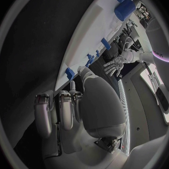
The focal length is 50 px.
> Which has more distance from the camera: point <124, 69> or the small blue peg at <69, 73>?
Point <124, 69>.
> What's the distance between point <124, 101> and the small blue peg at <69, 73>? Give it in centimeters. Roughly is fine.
Roughly 234 centimeters.
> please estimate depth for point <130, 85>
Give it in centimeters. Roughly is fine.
Roughly 189 centimeters.
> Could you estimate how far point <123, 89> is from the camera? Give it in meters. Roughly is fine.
Roughly 2.10 meters.
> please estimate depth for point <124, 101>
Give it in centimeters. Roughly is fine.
Roughly 166 centimeters.
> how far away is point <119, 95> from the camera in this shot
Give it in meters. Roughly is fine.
Roughly 1.97 meters.
